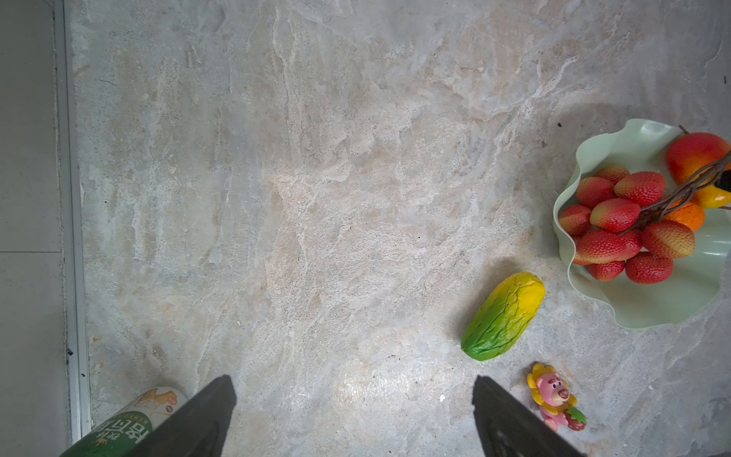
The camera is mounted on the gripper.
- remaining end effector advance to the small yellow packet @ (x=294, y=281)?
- This image doesn't seem to have a small yellow packet in it.
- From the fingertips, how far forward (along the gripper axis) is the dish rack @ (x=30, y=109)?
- I can't answer that: there isn't a dish rack in the photo.
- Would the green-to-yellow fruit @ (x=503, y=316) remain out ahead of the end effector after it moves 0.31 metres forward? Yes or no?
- No
